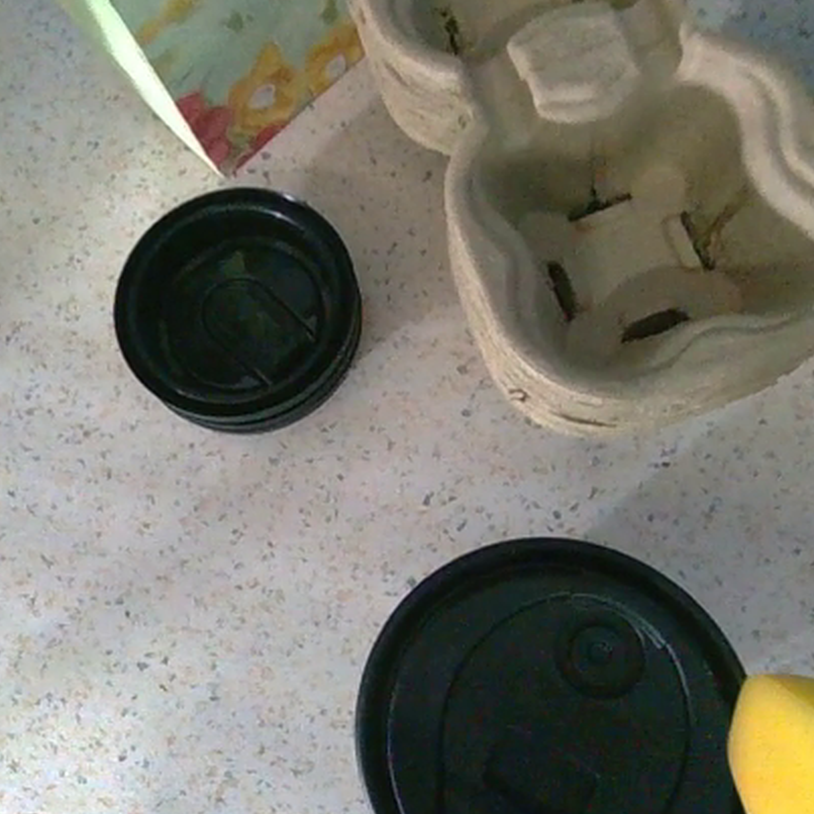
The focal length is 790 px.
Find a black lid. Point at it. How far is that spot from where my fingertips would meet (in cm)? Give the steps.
Where the fingertips would meet: at (352, 717), depth: about 9.3 cm
Black lid: at (237, 310), depth: about 30.3 cm
Ahead = object depth - fingertip depth = 30.3 - 9.3 = 21.0 cm
Right of the fingertips: about -4.1 cm
Down from the fingertips: about -7.8 cm
Distance = sqrt(ahead^2 + right^2 + down^2) = sqrt(21.0^2 + (-4.1)^2 + (-7.8)^2) = 22.8 cm
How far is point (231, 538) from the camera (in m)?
0.31
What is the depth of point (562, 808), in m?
0.16
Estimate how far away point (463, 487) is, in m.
0.30
